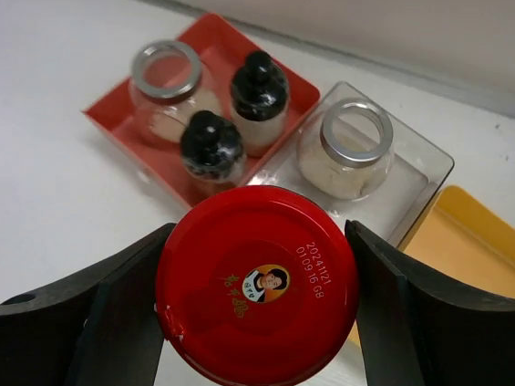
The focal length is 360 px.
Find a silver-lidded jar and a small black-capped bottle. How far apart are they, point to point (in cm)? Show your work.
Silver-lidded jar: pixel (344, 148), depth ~ 33.8 cm
Small black-capped bottle: pixel (259, 89), depth ~ 33.8 cm
Difference in the image plane ~ 9.6 cm
Depth difference = 33.8 - 33.8 = 0.0 cm
Straight-line distance = sqrt(difference in the image plane**2 + depth difference**2) = sqrt(9.6**2 + 0.0**2) = 9.6 cm
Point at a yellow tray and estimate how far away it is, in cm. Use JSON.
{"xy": [458, 237], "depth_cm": 41.9}
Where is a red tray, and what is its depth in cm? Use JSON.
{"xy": [222, 47], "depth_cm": 47.9}
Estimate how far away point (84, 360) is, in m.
0.07
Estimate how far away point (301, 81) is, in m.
0.42
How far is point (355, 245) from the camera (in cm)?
12.7
